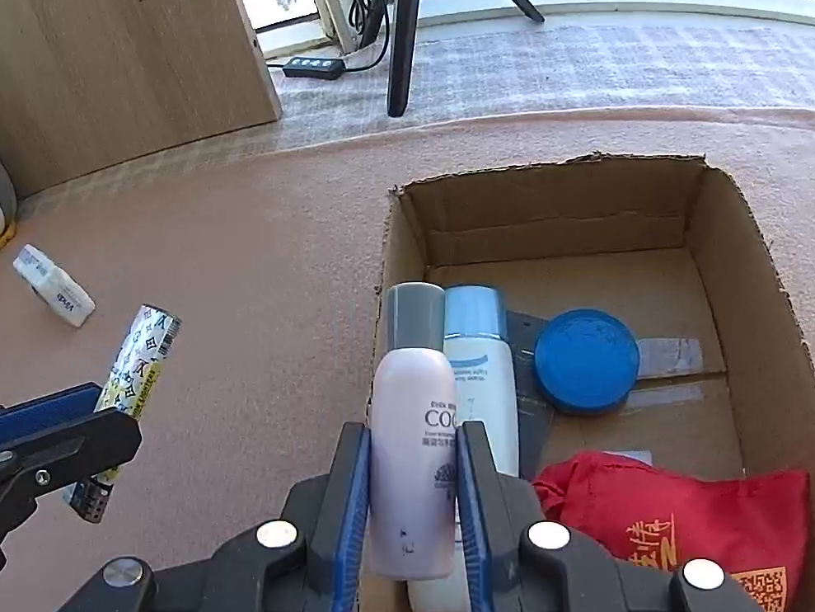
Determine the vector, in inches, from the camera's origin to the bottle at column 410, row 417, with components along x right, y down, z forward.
0.0, 0.9, 4.2
